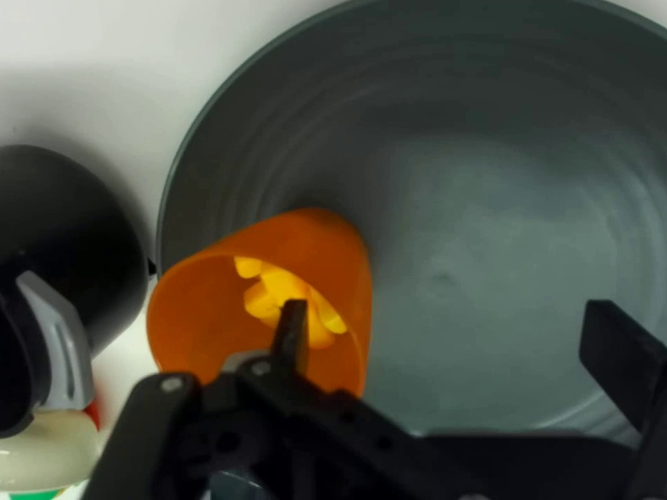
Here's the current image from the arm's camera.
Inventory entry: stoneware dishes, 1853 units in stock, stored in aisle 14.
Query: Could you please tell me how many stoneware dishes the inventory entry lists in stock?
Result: 1853 units
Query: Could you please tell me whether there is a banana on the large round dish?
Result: No, there is no banana on the large round dish.
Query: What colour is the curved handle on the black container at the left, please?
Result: The handle is grey.
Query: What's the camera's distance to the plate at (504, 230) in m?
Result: From the viewpoint of this photo, the plate at (504, 230) is 0.217 m away.
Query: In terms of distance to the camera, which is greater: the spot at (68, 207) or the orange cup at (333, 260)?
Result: Ranking the spot at (68, 207) and the orange cup at (333, 260) by depth, the farther comes out as the spot at (68, 207).
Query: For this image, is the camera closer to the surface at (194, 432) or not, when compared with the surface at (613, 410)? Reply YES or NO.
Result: YES
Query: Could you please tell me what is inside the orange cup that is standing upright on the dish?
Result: The orange cup is actually lying on its side rather than standing upright, and it holds some small pieces.
